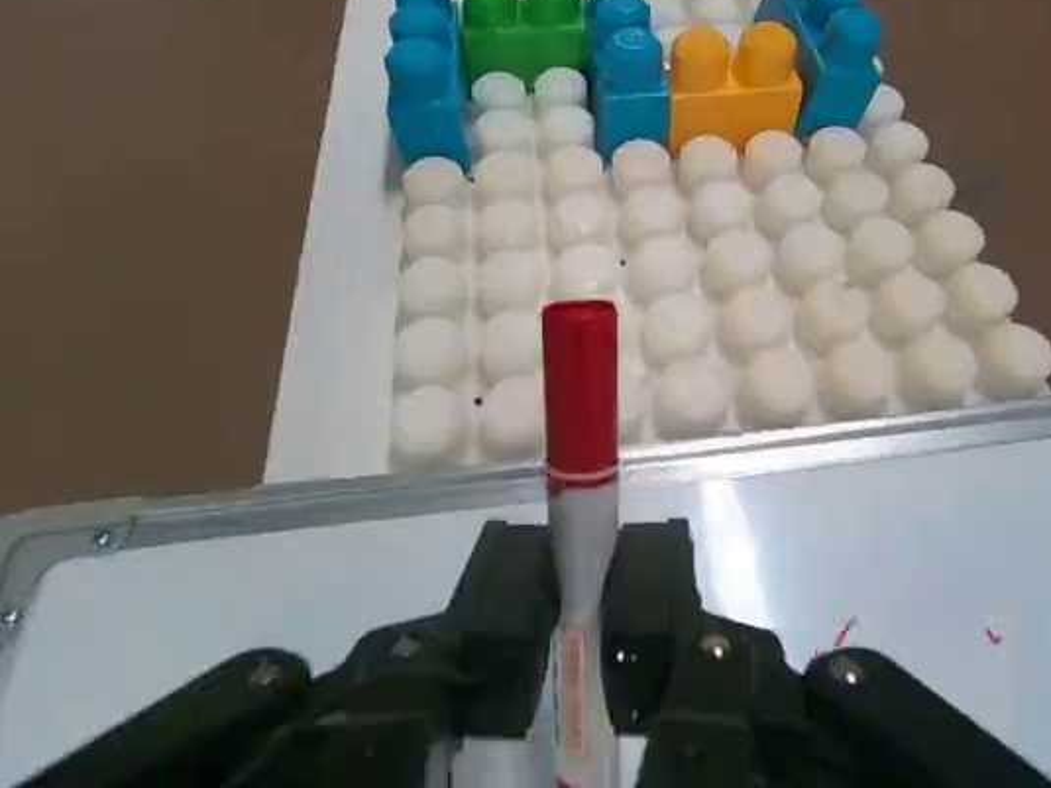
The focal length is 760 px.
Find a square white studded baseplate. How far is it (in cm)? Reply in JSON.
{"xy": [731, 350], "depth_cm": 29.0}
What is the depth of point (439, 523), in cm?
25.0
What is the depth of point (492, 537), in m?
0.135
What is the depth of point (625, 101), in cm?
34.5
